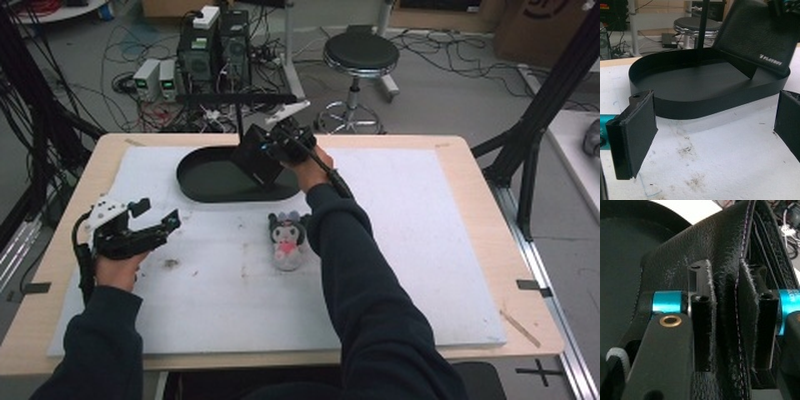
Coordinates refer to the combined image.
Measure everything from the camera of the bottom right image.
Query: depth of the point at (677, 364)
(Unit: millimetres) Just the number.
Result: 61
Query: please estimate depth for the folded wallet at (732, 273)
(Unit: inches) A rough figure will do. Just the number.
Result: 5
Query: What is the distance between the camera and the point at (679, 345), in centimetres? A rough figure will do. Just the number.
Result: 7
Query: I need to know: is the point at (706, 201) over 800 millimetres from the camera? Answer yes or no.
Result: no
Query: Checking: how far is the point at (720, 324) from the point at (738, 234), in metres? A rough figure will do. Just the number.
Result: 0.05
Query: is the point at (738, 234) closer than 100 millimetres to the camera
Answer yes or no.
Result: no
